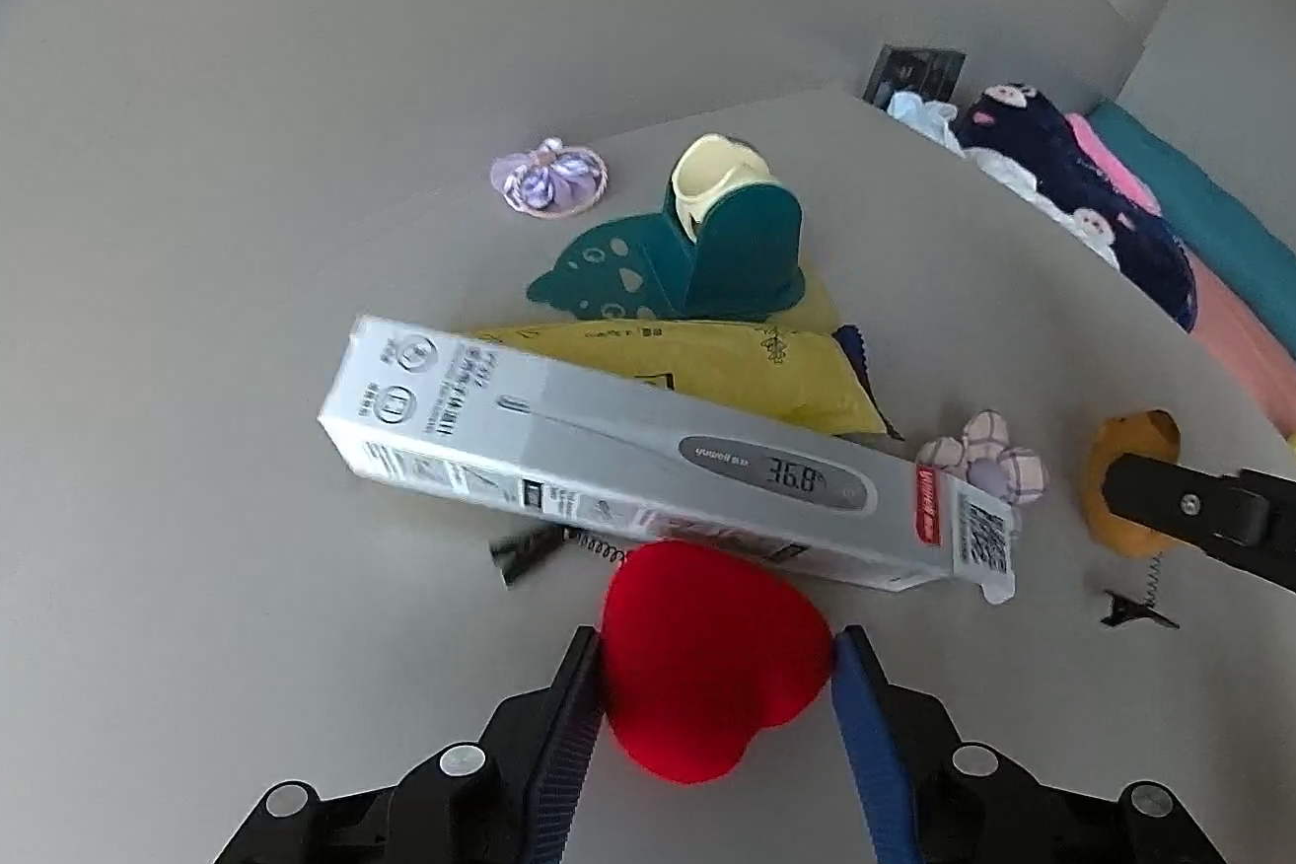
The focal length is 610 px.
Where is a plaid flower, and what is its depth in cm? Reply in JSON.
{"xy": [991, 464], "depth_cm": 16.5}
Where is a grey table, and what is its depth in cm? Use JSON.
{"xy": [227, 276], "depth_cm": 14.7}
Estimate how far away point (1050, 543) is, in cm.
18.0
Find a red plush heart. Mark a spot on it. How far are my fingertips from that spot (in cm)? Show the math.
Where the fingertips would meet: pixel (720, 670), depth ≈ 13.1 cm
Red plush heart: pixel (710, 661), depth ≈ 10.8 cm
Ahead = object depth - fingertip depth = 10.8 - 13.1 = -2.3 cm
Right of the fingertips ≈ -0.2 cm
Down from the fingertips ≈ -0.8 cm
Total distance = √(ahead² + right² + down²) = √((-2.3)² + (-0.2)² + (-0.8)²) = 2.4 cm
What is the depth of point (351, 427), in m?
0.107
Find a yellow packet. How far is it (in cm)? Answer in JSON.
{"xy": [710, 365], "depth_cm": 15.7}
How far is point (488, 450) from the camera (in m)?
0.113
